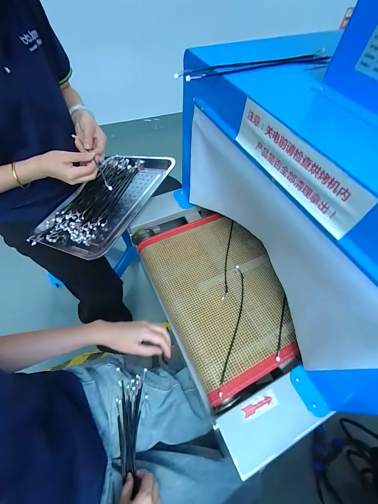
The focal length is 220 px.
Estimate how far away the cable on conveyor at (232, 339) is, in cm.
47.8
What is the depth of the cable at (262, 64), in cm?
36.0
